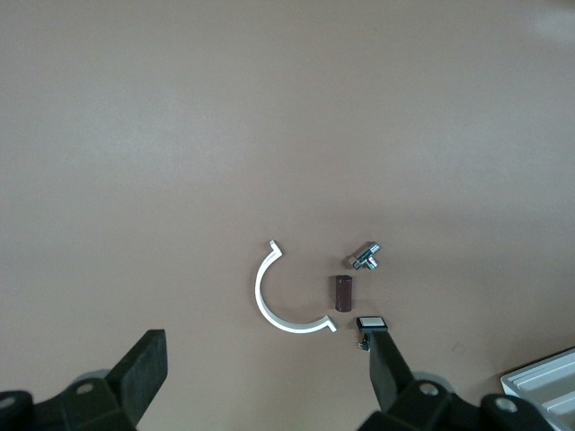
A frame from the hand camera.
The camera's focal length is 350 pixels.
please estimate depth for the point at (x=495, y=46)
Answer: 59.8 cm
Which is further off, the point at (x=14, y=218) or the point at (x=544, y=332)?
Answer: the point at (x=544, y=332)
Checking: how far is the point at (x=291, y=265) from my camera right now?
Answer: 62.9 cm
